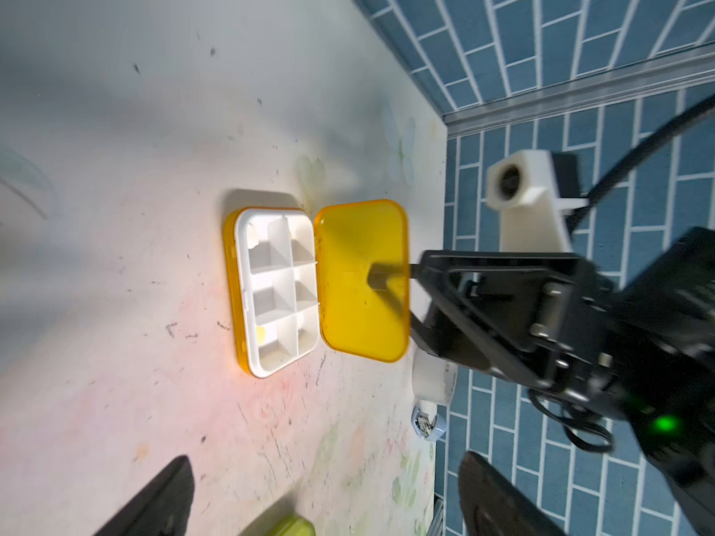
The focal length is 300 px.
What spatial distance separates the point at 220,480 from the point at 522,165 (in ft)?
0.804

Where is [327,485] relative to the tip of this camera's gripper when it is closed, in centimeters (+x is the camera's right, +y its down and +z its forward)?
(-1.8, 13.0, 17.1)

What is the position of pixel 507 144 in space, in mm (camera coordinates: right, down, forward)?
(260, -203, 579)

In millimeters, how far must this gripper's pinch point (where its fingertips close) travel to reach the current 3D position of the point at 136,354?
98

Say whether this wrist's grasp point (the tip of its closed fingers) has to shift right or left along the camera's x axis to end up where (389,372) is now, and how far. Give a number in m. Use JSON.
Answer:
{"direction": "right", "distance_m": 0.048}

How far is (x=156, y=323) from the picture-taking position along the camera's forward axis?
131mm

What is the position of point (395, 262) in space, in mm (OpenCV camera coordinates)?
(21, -2, 181)

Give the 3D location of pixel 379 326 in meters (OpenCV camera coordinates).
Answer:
(0.012, 0.036, 0.191)

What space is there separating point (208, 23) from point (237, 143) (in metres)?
0.054

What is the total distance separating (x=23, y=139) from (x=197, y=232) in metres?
0.068

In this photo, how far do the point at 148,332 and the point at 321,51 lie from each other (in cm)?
22.3

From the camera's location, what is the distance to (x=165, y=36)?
135 mm

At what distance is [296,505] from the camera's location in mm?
224

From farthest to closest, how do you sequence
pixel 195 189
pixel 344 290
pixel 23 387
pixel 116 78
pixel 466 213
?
pixel 466 213, pixel 344 290, pixel 195 189, pixel 116 78, pixel 23 387

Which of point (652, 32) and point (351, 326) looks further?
point (652, 32)

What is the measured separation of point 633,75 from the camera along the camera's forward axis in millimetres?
485

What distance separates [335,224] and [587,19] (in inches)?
15.58

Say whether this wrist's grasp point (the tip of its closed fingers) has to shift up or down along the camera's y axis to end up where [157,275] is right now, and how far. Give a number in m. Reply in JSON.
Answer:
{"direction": "up", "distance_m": 0.053}

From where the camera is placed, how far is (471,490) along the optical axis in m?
0.084

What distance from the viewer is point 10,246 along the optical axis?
0.090 metres

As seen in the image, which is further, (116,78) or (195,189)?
(195,189)

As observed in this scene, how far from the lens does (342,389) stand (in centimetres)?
27.8

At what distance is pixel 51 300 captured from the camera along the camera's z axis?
99mm

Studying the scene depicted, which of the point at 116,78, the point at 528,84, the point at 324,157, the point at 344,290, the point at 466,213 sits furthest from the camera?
the point at 466,213

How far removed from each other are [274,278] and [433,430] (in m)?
0.378

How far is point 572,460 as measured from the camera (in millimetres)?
543
